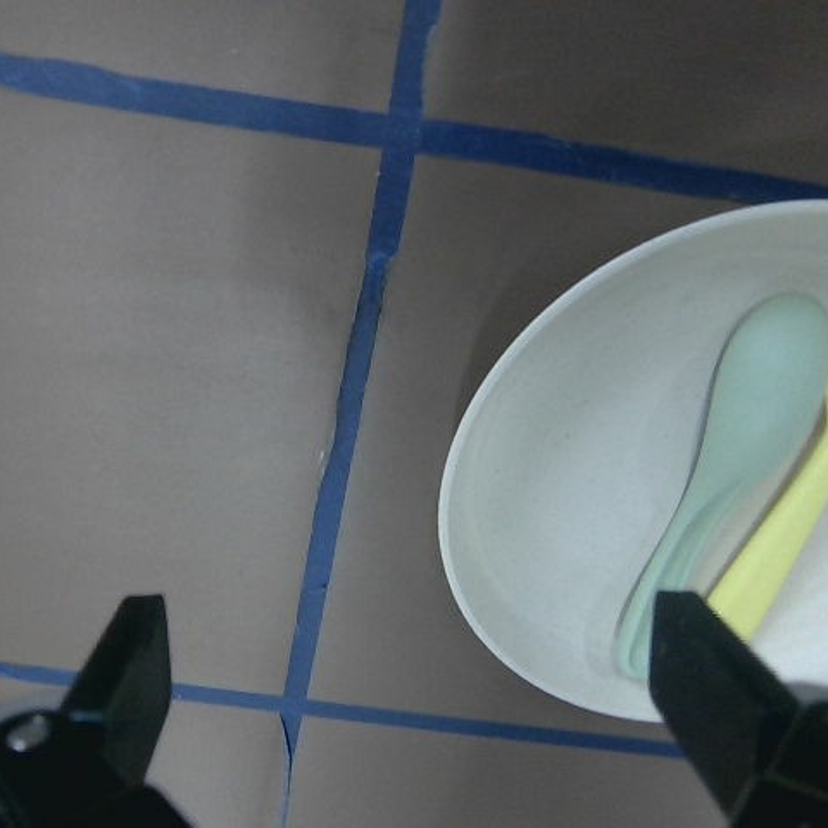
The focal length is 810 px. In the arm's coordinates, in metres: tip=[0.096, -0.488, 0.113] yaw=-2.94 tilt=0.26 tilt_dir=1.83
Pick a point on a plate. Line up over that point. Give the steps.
Plate: pixel (571, 456)
Where the gripper would land: (385, 361)
Error right in the picture ≈ 0.066 m
Error up in the picture ≈ -0.039 m
Picture right, in the arm's axes = (cos(yaw), sin(yaw)) = (cos(-2.94), sin(-2.94)) = (-0.980, -0.200)
Picture up, in the arm's axes = (-sin(yaw), cos(yaw)) = (0.200, -0.980)
Move = error right * picture right + error up * picture up = 0.066 * (-0.980, -0.200) + (-0.039) * (0.200, -0.980) = (-0.072, 0.025) m
Target = tip + move = (0.096, -0.488) + (-0.072, 0.025) = (0.024, -0.463) m
Distance to move = sqrt((-0.072)^2 + 0.025^2) = 0.076 m
Lined up before moving (within 0.02 m)? 0.076 >= 0.02, so no
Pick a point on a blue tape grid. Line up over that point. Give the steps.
Blue tape grid: pixel (402, 133)
Where the gripper would land: (385, 361)
Error right in the picture ≈ 0.006 m
Error up in the picture ≈ 0.072 m
Picture right, in the arm's axes = (cos(yaw), sin(yaw)) = (cos(-2.94), sin(-2.94)) = (-0.980, -0.200)
Picture up, in the arm's axes = (-sin(yaw), cos(yaw)) = (0.200, -0.980)
Move = error right * picture right + error up * picture up = 0.006 * (-0.980, -0.200) + 0.072 * (0.200, -0.980) = (0.009, -0.072) m
Target = tip + move = (0.096, -0.488) + (0.009, -0.072) = (0.105, -0.560) m
Distance to move = sqrt(0.009^2 + (-0.072)^2) = 0.073 m
Lined up before moving (within 0.02 m)? 0.073 >= 0.02, so no
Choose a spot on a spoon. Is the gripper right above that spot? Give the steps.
Spoon: pixel (775, 363)
Where the gripper would land: (385, 361)
Error right in the picture ≈ 0.123 m
Error up in the picture ≈ 0.001 m
Picture right, in the arm's axes = (cos(yaw), sin(yaw)) = (cos(-2.94), sin(-2.94)) = (-0.980, -0.200)
Picture up, in the arm's axes = (-sin(yaw), cos(yaw)) = (0.200, -0.980)
Move = error right * picture right + error up * picture up = 0.123 * (-0.980, -0.200) + 0.001 * (0.200, -0.980) = (-0.120, -0.026) m
Target = tip + move = (0.096, -0.488) + (-0.120, -0.026) = (-0.024, -0.514) m
Distance to move = sqrt((-0.120)^2 + (-0.026)^2) = 0.123 m
Lined up (within 0.02 m)? 0.123 >= 0.02, so no
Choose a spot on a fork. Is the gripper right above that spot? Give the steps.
Fork: pixel (747, 587)
Where the gripper would land: (385, 361)
Error right in the picture ≈ 0.130 m
Error up in the picture ≈ -0.087 m
Picture right, in the arm's axes = (cos(yaw), sin(yaw)) = (cos(-2.94), sin(-2.94)) = (-0.980, -0.200)
Picture up, in the arm's axes = (-sin(yaw), cos(yaw)) = (0.200, -0.980)
Move = error right * picture right + error up * picture up = 0.130 * (-0.980, -0.200) + (-0.087) * (0.200, -0.980) = (-0.145, 0.059) m
Target = tip + move = (0.096, -0.488) + (-0.145, 0.059) = (-0.049, -0.429) m
Distance to move = sqrt((-0.145)^2 + 0.059^2) = 0.157 m
Lined up (within 0.02 m)? 0.157 >= 0.02, so no
